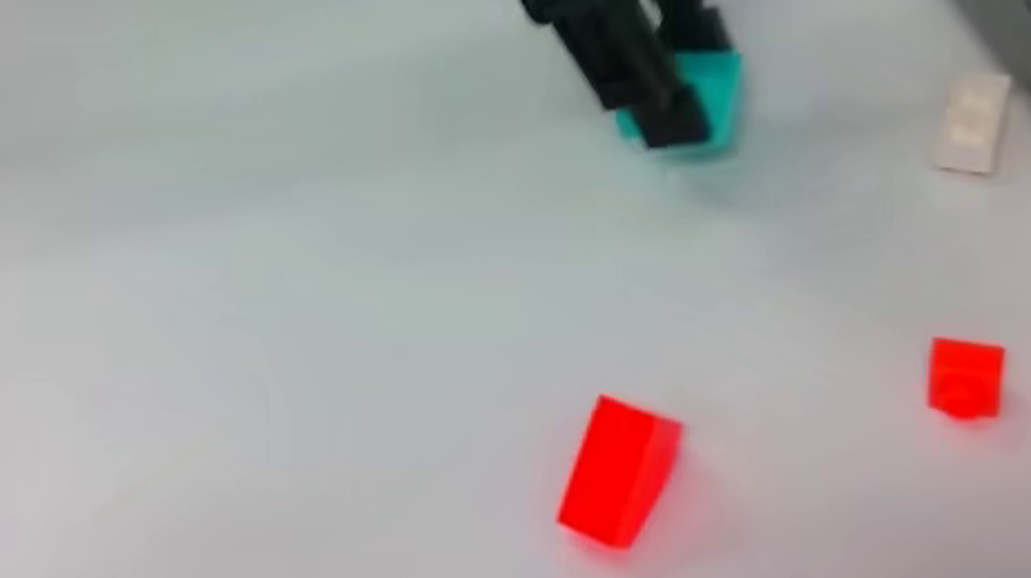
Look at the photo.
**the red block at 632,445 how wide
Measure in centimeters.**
2.1 centimeters

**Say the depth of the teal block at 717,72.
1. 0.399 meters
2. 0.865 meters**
1

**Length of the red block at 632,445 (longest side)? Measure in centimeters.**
3.1 centimeters

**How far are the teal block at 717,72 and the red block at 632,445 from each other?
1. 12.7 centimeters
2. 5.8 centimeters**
1

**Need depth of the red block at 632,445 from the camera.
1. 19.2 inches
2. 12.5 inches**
2

